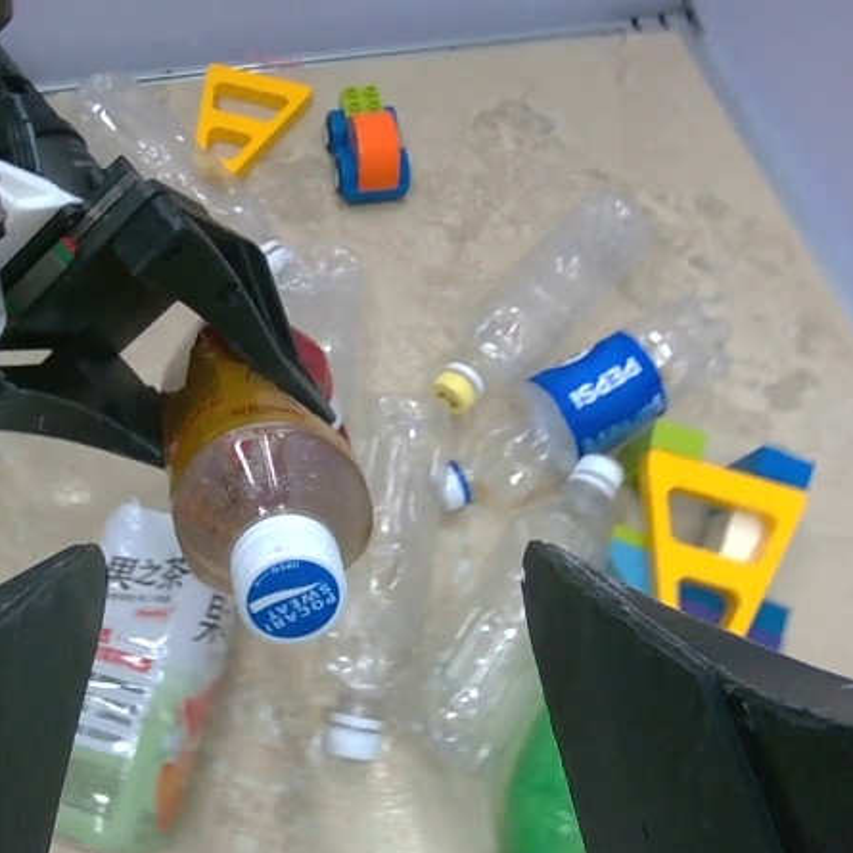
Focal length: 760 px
> If you had to point to where the white cap seen at [290, 583] is, would you point left or right of centre?
left
> Would a stick that only spans the distance from the camera to the green bottle seen at [541, 834] be long enough to touch the white cap seen at [290, 583] from the camera?
yes
> Suppose the green bottle seen at [541, 834] gets packed so it sits right over the white cap seen at [290, 583]. In the photo, does the green bottle seen at [541, 834] move left or right?
left
> Would the white cap seen at [290, 583] need a longer hook than the green bottle seen at [541, 834] to pull it in to the camera?
no
